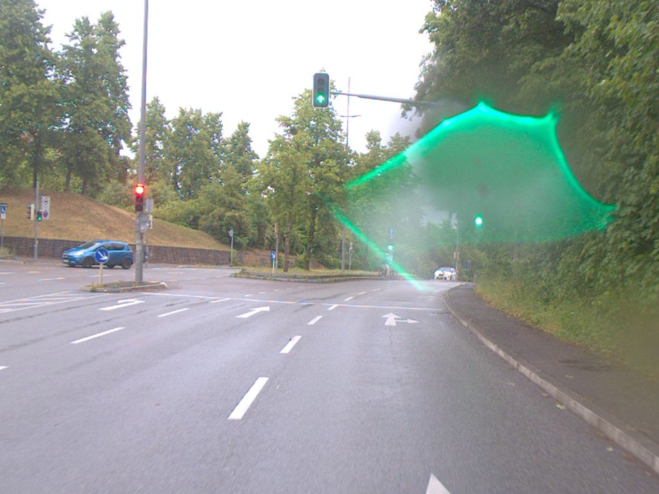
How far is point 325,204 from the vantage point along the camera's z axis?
6156 cm

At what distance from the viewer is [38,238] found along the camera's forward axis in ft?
195

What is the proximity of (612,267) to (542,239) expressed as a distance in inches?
437

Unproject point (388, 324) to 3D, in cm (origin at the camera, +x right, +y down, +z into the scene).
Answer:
(123, 155, 2156)

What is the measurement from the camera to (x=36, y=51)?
7460 centimetres

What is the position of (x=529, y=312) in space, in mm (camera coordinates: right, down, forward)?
(4626, 1453, 23818)

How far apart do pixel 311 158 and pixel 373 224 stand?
78.9ft

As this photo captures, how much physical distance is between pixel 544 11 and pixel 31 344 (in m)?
13.1

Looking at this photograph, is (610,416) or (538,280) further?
(538,280)

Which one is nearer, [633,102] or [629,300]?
[633,102]

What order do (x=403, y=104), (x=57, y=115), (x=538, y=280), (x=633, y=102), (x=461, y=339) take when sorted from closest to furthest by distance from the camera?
(x=633, y=102), (x=461, y=339), (x=538, y=280), (x=403, y=104), (x=57, y=115)

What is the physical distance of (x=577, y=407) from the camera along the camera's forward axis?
10.1m

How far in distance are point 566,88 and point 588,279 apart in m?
4.73

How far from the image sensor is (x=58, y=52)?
76.0 metres

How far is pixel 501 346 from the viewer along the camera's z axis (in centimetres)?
1620

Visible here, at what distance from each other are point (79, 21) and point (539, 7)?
200ft

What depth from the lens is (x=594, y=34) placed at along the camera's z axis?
16220 mm

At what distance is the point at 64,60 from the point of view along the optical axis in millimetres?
79516

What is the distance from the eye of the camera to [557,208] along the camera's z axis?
22455 millimetres

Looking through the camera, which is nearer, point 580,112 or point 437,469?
point 437,469

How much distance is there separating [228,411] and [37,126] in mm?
67179

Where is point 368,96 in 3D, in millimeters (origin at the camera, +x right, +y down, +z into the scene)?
(1253, -4602, 33266)

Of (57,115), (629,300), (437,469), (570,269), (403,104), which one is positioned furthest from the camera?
(57,115)
